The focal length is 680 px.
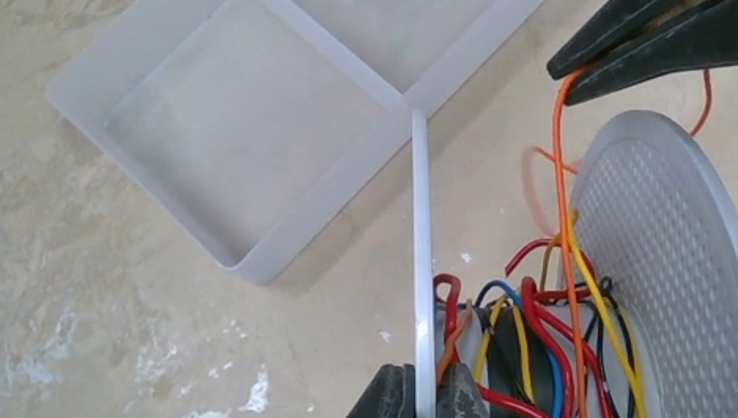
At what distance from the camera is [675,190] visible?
155 millimetres

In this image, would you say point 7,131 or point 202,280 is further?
point 7,131

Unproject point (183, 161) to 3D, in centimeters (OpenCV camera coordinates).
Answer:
(-12.2, -3.1, 48.0)

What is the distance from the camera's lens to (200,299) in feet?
1.483

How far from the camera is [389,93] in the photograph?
43.4 centimetres

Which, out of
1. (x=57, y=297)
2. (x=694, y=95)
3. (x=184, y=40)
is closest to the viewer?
(x=694, y=95)

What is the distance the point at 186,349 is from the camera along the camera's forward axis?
0.444m

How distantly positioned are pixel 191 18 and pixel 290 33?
6.6cm

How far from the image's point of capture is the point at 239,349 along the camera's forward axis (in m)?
0.438

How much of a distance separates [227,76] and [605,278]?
35.8 centimetres

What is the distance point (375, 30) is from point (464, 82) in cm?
7.4

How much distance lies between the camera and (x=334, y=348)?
1.405 ft

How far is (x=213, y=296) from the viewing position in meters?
0.451

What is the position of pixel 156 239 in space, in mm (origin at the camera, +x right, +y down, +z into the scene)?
(-137, 21, 468)

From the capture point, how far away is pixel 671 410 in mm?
151

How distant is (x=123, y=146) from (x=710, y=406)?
435mm

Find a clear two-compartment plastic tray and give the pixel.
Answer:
(310, 32)
